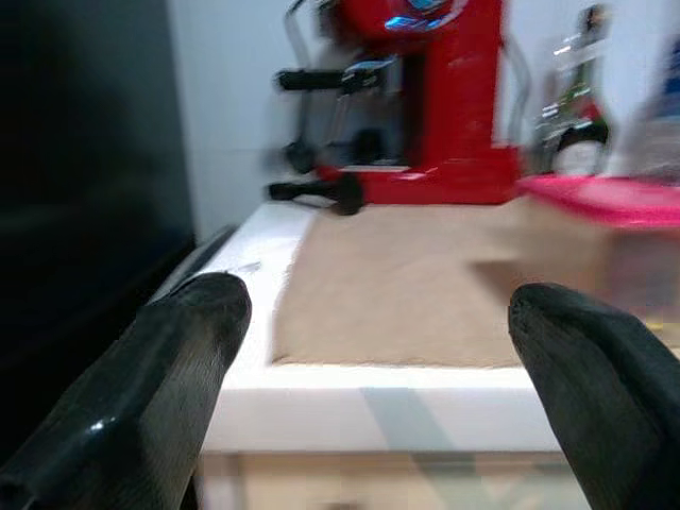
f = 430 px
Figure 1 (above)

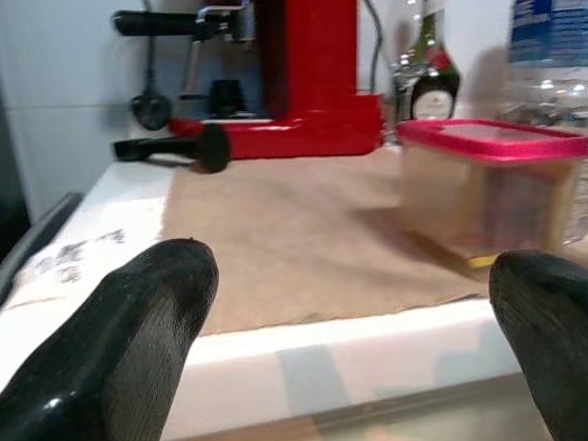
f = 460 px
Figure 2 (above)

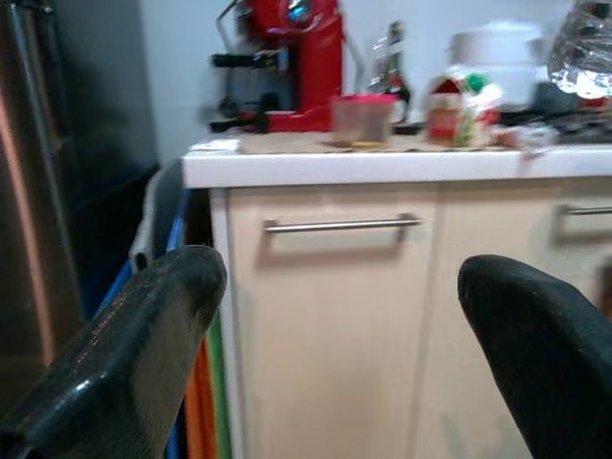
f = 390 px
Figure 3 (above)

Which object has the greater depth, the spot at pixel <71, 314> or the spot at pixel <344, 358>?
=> The spot at pixel <344, 358>
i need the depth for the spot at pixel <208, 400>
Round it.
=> About 54 centimeters
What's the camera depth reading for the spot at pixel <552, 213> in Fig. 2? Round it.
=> About 22 centimeters
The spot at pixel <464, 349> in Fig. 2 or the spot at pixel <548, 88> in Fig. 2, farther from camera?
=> The spot at pixel <548, 88> in Fig. 2
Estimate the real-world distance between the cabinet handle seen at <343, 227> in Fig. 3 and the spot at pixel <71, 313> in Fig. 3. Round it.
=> About 34 centimeters
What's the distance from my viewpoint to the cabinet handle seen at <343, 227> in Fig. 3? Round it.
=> About 50 centimeters
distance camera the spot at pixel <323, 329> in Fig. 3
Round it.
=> About 56 centimeters
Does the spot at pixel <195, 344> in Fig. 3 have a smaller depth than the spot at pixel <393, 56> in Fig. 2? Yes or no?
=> Yes
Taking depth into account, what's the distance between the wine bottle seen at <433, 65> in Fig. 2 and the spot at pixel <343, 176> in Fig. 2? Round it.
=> About 30 centimeters
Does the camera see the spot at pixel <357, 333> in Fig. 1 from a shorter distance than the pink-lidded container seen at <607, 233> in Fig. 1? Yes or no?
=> No
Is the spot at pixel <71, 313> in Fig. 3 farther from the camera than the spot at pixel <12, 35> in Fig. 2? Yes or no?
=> No
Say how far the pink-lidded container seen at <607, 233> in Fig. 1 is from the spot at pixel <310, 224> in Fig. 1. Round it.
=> About 28 centimeters
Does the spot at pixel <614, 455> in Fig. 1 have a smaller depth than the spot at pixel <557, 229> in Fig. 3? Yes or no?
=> Yes
